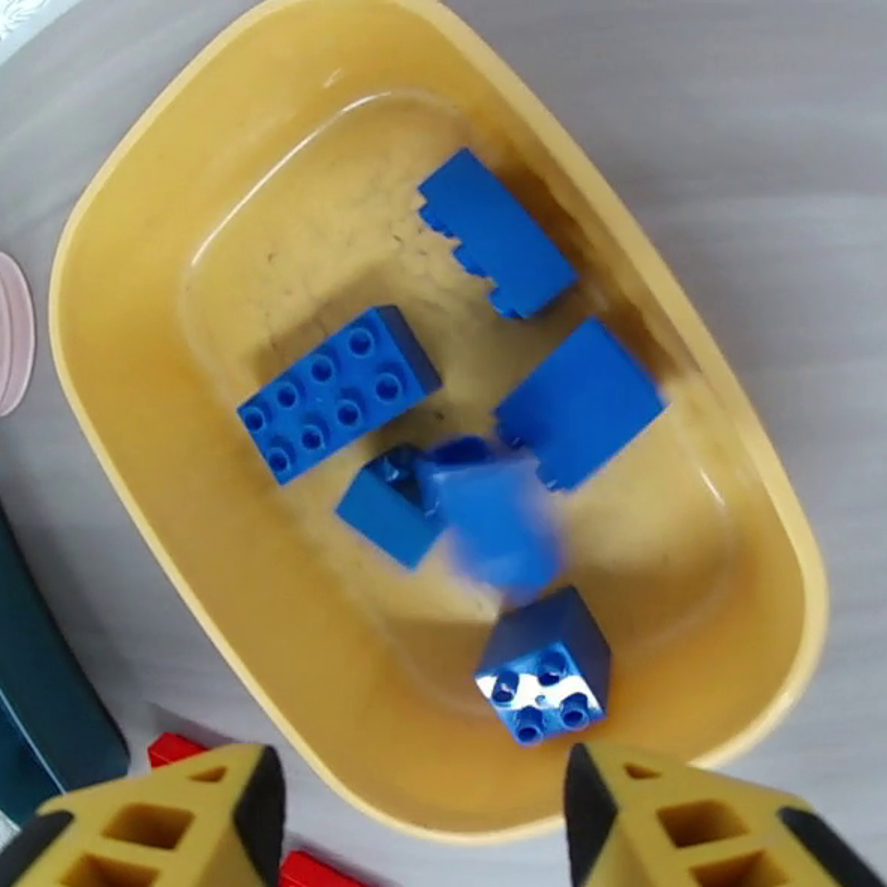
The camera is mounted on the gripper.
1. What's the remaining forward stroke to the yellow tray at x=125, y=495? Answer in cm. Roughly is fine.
10
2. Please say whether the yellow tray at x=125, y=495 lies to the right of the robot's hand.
no
